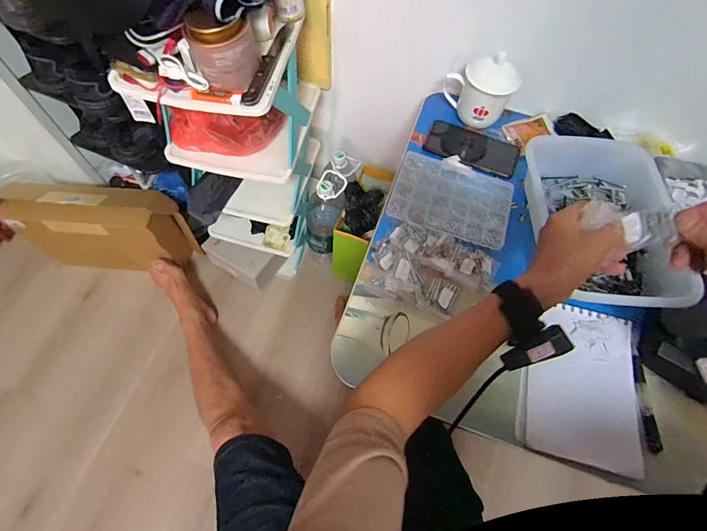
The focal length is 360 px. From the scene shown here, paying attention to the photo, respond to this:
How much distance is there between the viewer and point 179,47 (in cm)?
54.8

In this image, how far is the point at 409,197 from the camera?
0.603m

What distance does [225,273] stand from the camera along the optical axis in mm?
1072

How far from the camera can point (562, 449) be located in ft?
1.493

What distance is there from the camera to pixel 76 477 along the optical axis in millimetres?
842

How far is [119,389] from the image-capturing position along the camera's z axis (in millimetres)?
938

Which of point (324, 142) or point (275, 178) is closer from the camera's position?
point (275, 178)

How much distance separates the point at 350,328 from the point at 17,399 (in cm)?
96.0

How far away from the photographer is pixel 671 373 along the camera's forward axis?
50.0 cm

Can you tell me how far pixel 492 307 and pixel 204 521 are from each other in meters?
0.811

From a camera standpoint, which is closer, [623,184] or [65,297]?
[623,184]

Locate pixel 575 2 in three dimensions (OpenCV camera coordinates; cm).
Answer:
(34.2, -40.5, 56.1)

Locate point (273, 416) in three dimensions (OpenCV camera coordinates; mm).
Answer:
(-200, 377, 911)

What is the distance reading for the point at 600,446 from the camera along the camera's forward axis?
0.459 m

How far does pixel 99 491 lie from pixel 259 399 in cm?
39.1

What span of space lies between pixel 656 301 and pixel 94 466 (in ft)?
3.772

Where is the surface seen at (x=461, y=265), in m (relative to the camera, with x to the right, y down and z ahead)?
(0.162, 0.000, 0.545)

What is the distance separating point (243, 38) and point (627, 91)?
0.624 m

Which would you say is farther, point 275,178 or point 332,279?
point 332,279

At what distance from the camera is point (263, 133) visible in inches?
25.14

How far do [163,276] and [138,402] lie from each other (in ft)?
1.053

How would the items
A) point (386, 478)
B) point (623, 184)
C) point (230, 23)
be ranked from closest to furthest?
1. point (386, 478)
2. point (230, 23)
3. point (623, 184)

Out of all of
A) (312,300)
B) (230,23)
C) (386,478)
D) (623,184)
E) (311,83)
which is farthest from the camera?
(312,300)
